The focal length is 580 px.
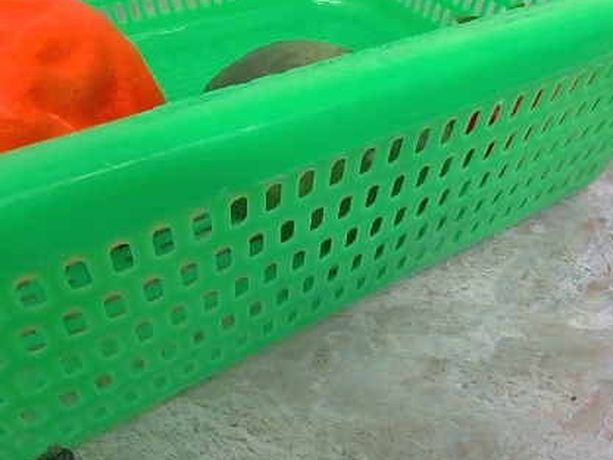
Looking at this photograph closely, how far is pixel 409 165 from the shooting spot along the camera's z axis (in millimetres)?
128

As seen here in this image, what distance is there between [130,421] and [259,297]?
5.3 centimetres

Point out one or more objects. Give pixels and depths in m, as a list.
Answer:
- orange fruit (8, 72): 0.147 m

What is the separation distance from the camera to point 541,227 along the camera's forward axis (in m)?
0.21

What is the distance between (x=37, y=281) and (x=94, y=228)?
0.03m

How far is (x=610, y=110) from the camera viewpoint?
0.17 metres

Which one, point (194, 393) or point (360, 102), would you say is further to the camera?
point (194, 393)

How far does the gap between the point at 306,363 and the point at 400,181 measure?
0.06 metres

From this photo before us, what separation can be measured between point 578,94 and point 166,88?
7.14 inches

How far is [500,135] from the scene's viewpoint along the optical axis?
142 mm

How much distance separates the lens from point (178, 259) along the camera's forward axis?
10.6 centimetres

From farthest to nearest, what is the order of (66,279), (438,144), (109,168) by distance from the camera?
(438,144) → (66,279) → (109,168)

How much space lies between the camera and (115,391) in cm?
12.9

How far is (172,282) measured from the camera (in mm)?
111

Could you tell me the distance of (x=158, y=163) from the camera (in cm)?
7.0

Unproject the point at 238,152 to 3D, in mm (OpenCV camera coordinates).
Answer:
(-8, -10, 75)

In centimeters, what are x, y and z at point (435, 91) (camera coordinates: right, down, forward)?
(2.0, -2.1, 8.9)

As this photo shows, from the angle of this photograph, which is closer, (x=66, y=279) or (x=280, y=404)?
(x=66, y=279)
